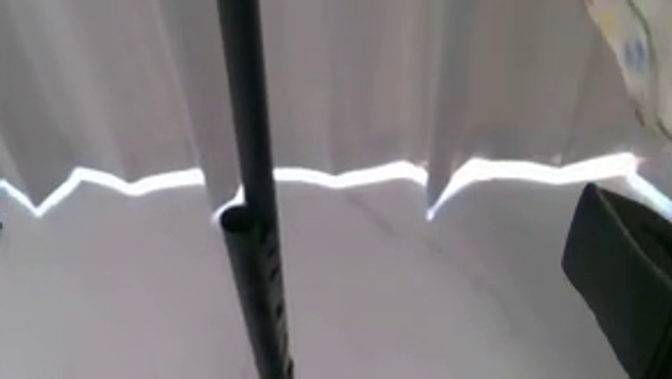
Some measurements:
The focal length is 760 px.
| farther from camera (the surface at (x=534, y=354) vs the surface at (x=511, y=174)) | surface at (x=511, y=174) |
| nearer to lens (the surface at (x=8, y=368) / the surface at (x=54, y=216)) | surface at (x=8, y=368) |
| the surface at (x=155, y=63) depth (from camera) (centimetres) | 127 |
